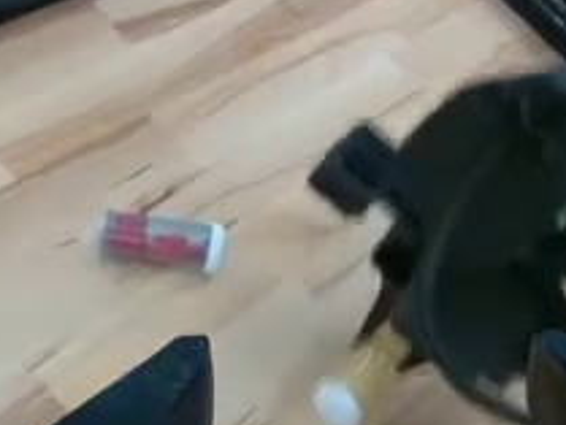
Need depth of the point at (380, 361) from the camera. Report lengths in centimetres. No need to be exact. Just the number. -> 47
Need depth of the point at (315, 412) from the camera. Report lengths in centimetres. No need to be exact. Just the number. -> 46
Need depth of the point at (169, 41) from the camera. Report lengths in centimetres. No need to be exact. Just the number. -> 56
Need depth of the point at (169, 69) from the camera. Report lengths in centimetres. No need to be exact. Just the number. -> 55
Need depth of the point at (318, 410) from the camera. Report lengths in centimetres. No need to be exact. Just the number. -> 46
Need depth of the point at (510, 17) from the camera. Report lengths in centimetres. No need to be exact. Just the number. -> 69
